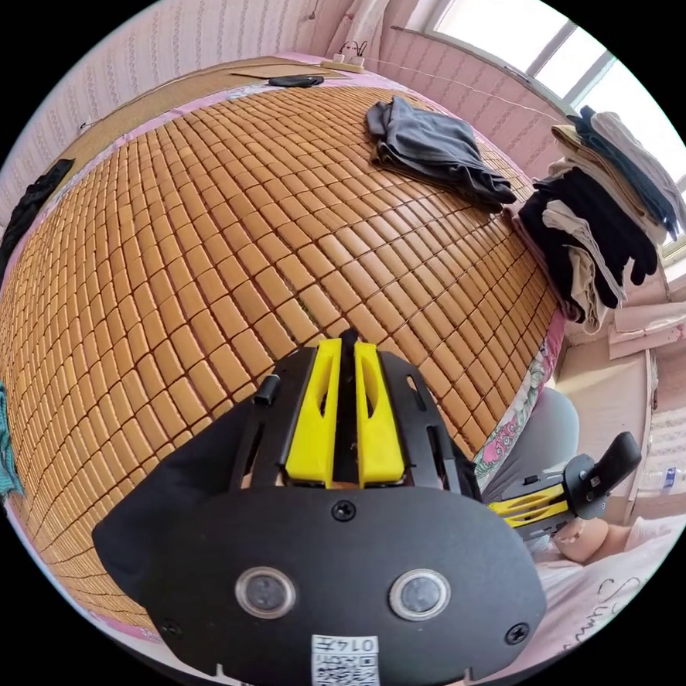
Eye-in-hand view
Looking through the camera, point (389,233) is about 23.1 centimeters away.
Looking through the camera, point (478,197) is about 26.5 centimeters away.
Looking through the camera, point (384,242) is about 22.6 centimeters away.
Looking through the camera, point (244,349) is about 17.5 centimeters away.
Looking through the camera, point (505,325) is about 23.7 centimeters away.
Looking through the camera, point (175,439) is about 14.5 centimeters away.
